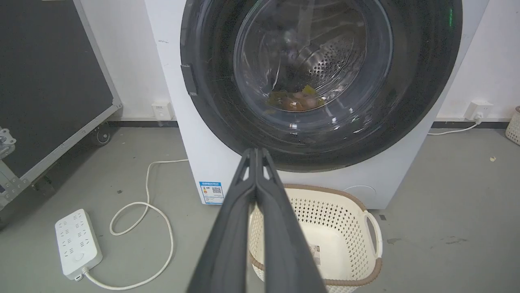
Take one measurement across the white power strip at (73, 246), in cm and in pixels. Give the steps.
Real size: about 11.2 cm
Opposite edges: (59, 251), (96, 239)
Size in the image = sqrt((96 - 59)^2 + (251 - 239)^2) = 39 px
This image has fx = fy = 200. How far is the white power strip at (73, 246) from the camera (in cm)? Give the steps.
Depth = focal length * real size / size in the image = 200 * 11.2 / 39 = 57.4 cm
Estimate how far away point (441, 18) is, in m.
0.301
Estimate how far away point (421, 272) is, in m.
0.514
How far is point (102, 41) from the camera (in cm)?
92.0
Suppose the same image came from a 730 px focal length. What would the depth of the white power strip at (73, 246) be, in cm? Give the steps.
Depth = focal length * real size / size in the image = 730 * 11.2 / 39 = 209.6 cm
